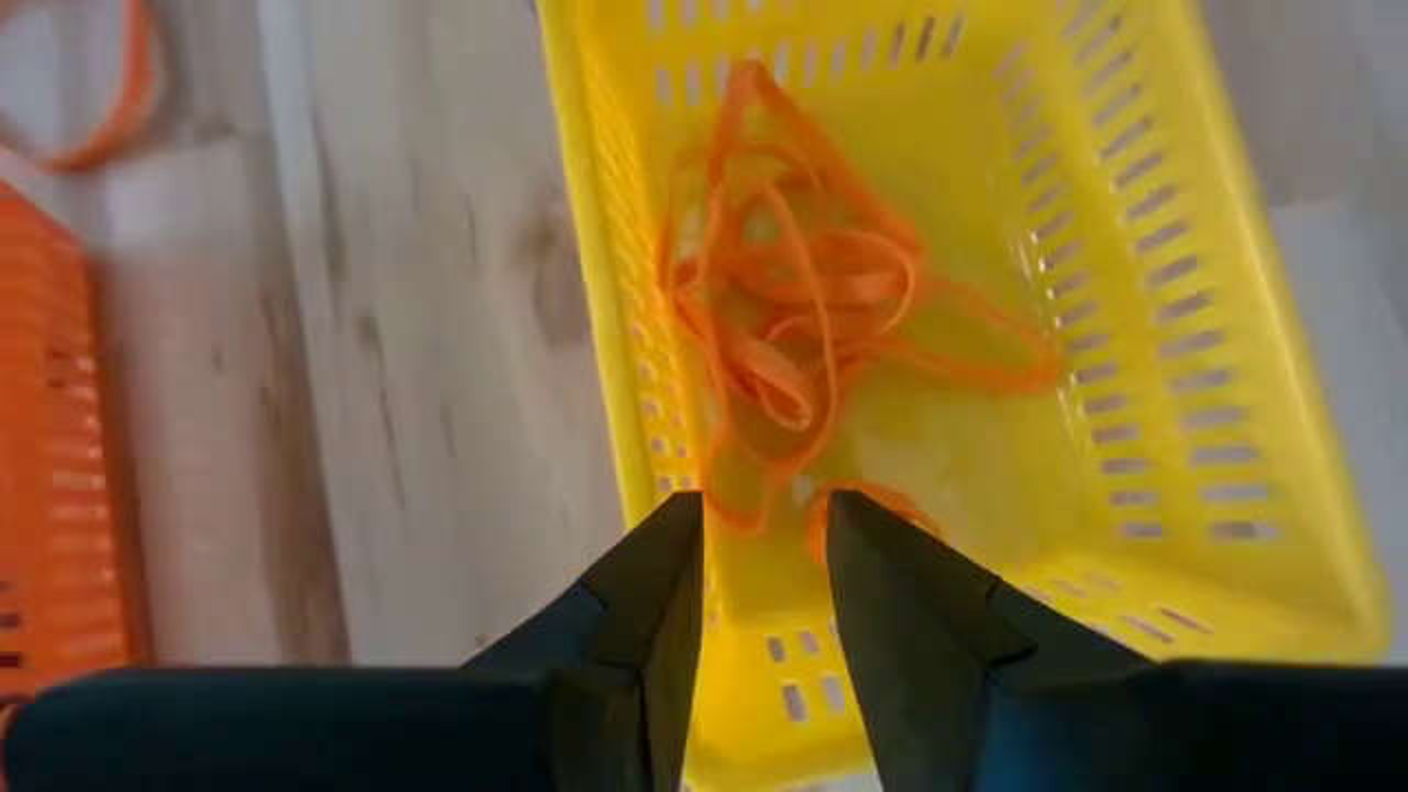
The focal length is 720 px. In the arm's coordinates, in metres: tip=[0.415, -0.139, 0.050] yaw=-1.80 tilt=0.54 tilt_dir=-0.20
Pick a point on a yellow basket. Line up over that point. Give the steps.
Yellow basket: pixel (1140, 491)
Spot straight below the gripper: (759, 531)
Gap right in the picture ≈ 0.082 m
Gap up in the picture ≈ 0.008 m
Picture right, in the arm's axes = (cos(yaw), sin(yaw)) = (cos(-1.80), sin(-1.80)) = (-0.227, -0.974)
Picture up, in the arm's axes = (-sin(yaw), cos(yaw)) = (0.974, -0.227)
Move = gap right × picture right + gap up × picture up = 0.082 × (-0.227, -0.974) + 0.008 × (0.974, -0.227) = (-0.011, -0.082) m
Goal = tip + move = (0.415, -0.139) + (-0.011, -0.082) = (0.404, -0.221) m
Distance to move = √((-0.011)² + (-0.082)²) = 0.083 m
Lined up before the move (within 0.02 m)? 0.083 ≥ 0.02, so no
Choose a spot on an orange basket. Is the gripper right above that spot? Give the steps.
Orange basket: pixel (71, 614)
Spot straight below the gripper: (759, 531)
Gap right in the picture ≈ -0.140 m
Gap up in the picture ≈ -0.016 m
Picture right, in the arm's axes = (cos(yaw), sin(yaw)) = (cos(-1.80), sin(-1.80)) = (-0.227, -0.974)
Picture up, in the arm's axes = (-sin(yaw), cos(yaw)) = (0.974, -0.227)
Move = gap right × picture right + gap up × picture up = -0.140 × (-0.227, -0.974) + (-0.016) × (0.974, -0.227) = (0.016, 0.140) m
Goal = tip + move = (0.415, -0.139) + (0.016, 0.140) = (0.431, 0.001) m
Distance to move = √(0.016² + 0.140²) = 0.141 m
Lined up (within 0.02 m)? 0.141 ≥ 0.02, so no
